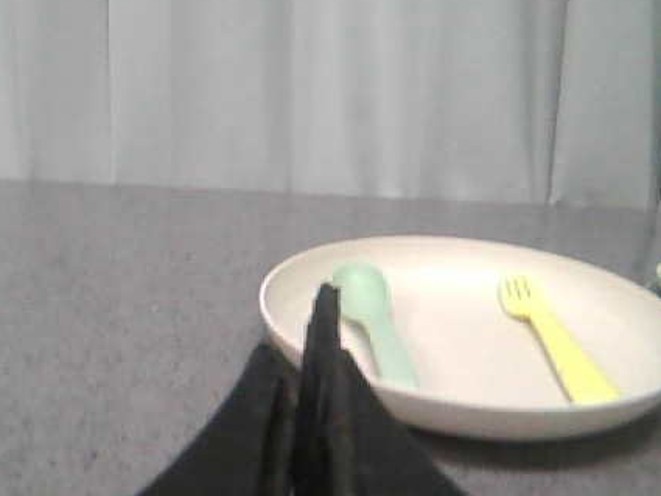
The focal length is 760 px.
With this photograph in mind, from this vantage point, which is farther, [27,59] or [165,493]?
[27,59]

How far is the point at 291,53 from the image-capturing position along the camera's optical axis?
723mm

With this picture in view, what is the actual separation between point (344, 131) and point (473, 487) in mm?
486

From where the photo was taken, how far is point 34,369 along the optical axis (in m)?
0.38

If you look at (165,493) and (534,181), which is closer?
(165,493)

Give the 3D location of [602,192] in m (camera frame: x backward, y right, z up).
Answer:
(-0.765, 0.269, 0.056)

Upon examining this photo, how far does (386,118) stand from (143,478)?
508 millimetres

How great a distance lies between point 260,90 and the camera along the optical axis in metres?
0.73

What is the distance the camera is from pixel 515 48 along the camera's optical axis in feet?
2.38

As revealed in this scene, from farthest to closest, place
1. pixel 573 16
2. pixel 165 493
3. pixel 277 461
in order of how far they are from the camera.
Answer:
1. pixel 573 16
2. pixel 277 461
3. pixel 165 493

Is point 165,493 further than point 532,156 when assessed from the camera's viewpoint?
No

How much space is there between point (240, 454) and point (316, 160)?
2.228 ft

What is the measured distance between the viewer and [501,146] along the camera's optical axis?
0.75 meters

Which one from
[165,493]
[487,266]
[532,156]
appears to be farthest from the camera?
[532,156]

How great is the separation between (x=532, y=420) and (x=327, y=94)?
482 mm

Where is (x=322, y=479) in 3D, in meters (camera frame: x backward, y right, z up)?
(-0.094, -0.001, -0.028)

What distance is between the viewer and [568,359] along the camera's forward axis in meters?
0.40

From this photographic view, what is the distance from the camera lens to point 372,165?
29.86 inches

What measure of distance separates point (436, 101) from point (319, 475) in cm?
67.3

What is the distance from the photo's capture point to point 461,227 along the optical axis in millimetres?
680

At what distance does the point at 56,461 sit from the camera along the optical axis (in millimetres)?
310

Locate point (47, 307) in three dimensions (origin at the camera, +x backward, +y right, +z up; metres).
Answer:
(-0.461, -0.172, -0.036)

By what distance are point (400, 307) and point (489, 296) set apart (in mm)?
62
